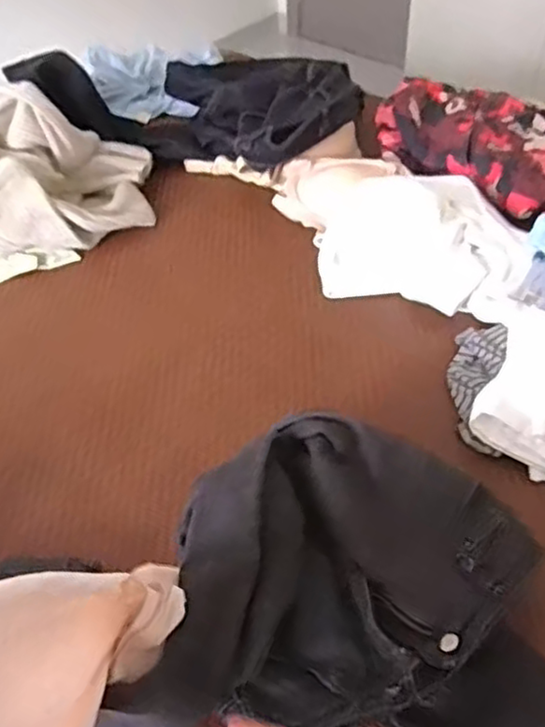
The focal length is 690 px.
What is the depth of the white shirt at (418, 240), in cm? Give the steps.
Endpoints: (279, 210), (533, 250)
Actual size ~ 37.1 cm
Size in pixels = sqrt((533 - 279)**2 + (250 - 210)**2) = 257 px
Distance from the camera = focal length * actual size / size in pixels = 690 * 37.1 / 257 = 99.6 cm
